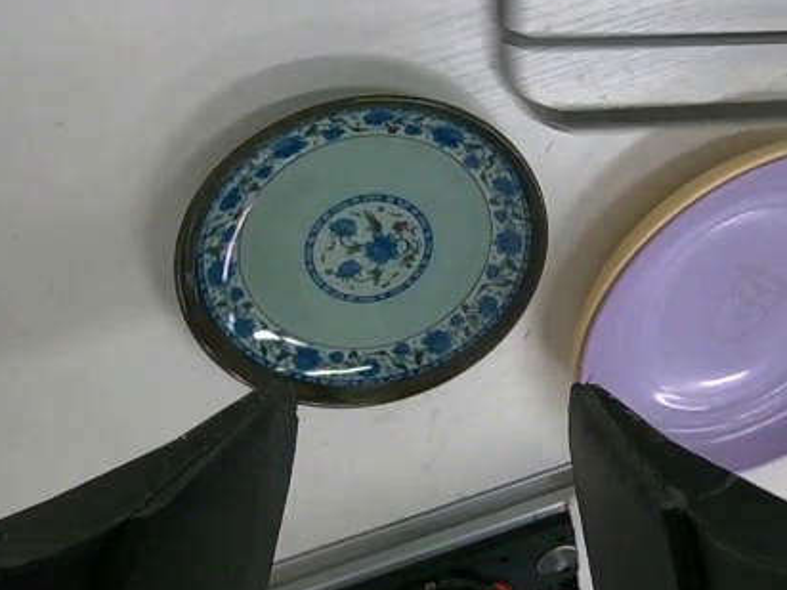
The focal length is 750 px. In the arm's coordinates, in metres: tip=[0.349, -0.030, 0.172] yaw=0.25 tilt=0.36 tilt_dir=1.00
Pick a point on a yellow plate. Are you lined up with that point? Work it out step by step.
Yellow plate: at (711, 180)
Where the gripper would land: (329, 118)
Offset right in the picture ≈ 0.153 m
Offset up in the picture ≈ -0.040 m
Picture right, in the arm's axes = (cos(yaw), sin(yaw)) = (cos(0.25), sin(0.25)) = (0.969, 0.247)
Picture up, in the arm's axes = (-sin(yaw), cos(yaw)) = (-0.247, 0.969)
Move = offset right · picture right + offset up · picture up = 0.153 · (0.969, 0.247) + (-0.040) · (-0.247, 0.969) = (0.158, -0.001) m
Target = tip + move = (0.349, -0.030) + (0.158, -0.001) = (0.507, -0.031) m
Distance to move = √(0.158² + (-0.001)²) = 0.158 m
Lined up (within 0.02 m)? 0.158 ≥ 0.02, so no
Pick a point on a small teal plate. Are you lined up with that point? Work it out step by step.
Small teal plate: at (360, 256)
Where the gripper would land: (329, 118)
Offset right in the picture ≈ 0.007 m
Offset up in the picture ≈ -0.066 m
Picture right, in the arm's axes = (cos(yaw), sin(yaw)) = (cos(0.25), sin(0.25)) = (0.969, 0.247)
Picture up, in the arm's axes = (-sin(yaw), cos(yaw)) = (-0.247, 0.969)
Move = offset right · picture right + offset up · picture up = 0.007 · (0.969, 0.247) + (-0.066) · (-0.247, 0.969) = (0.023, -0.062) m
Target = tip + move = (0.349, -0.030) + (0.023, -0.062) = (0.372, -0.092) m
Distance to move = √(0.023² + (-0.062)²) = 0.066 m
Lined up (within 0.02 m)? 0.066 ≥ 0.02, so no
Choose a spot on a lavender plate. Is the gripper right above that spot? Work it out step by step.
Lavender plate: at (780, 300)
Where the gripper would land: (329, 118)
Offset right in the picture ≈ 0.224 m
Offset up in the picture ≈ -0.129 m
Picture right, in the arm's axes = (cos(yaw), sin(yaw)) = (cos(0.25), sin(0.25)) = (0.969, 0.247)
Picture up, in the arm's axes = (-sin(yaw), cos(yaw)) = (-0.247, 0.969)
Move = offset right · picture right + offset up · picture up = 0.224 · (0.969, 0.247) + (-0.129) · (-0.247, 0.969) = (0.249, -0.070) m
Target = tip + move = (0.349, -0.030) + (0.249, -0.070) = (0.598, -0.100) m
Distance to move = √(0.249² + (-0.070)²) = 0.259 m
Lined up (within 0.02 m)? 0.259 ≥ 0.02, so no
